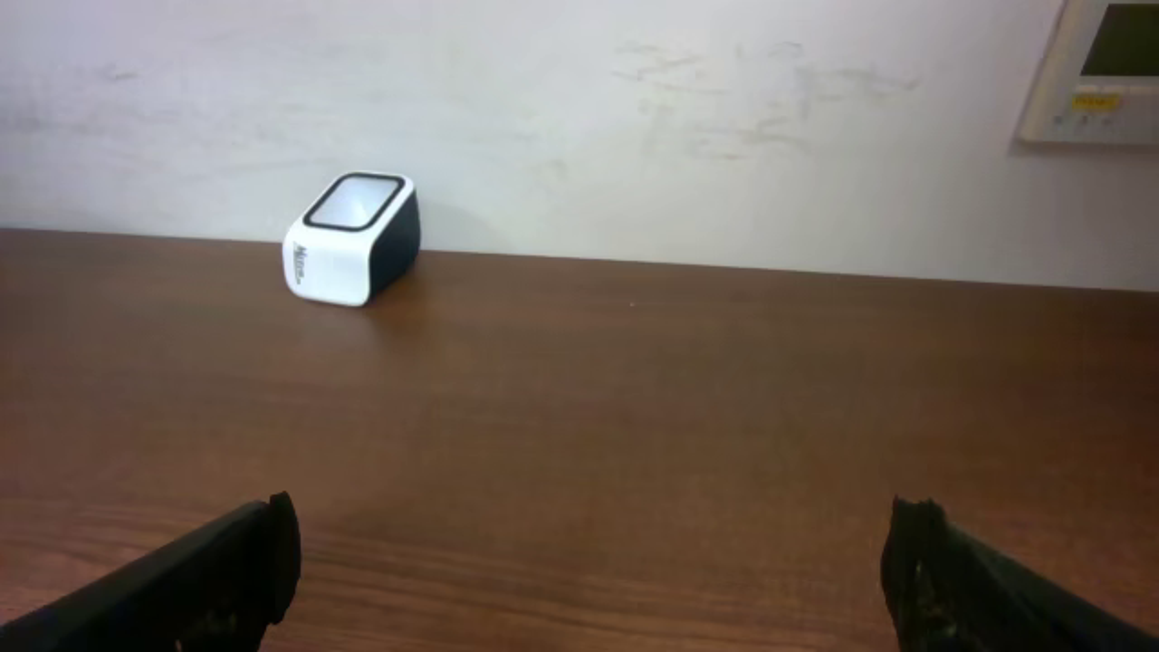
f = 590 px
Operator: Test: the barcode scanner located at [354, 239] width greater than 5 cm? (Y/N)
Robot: Y
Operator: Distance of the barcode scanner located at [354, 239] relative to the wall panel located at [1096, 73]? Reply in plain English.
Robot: Straight line: 64.1 cm.
